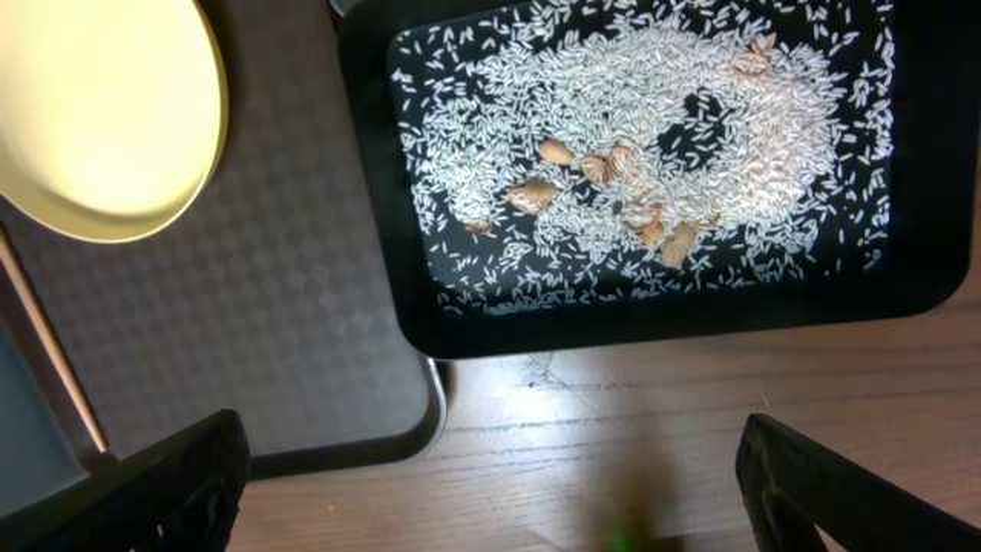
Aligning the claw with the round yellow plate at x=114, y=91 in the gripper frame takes 23 cm to the left and 5 cm up.
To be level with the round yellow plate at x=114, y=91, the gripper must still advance 25 cm.
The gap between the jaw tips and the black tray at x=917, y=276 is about 27 cm.
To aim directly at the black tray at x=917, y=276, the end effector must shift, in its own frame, down.
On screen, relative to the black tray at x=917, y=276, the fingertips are lower.
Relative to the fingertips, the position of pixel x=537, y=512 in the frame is lower.
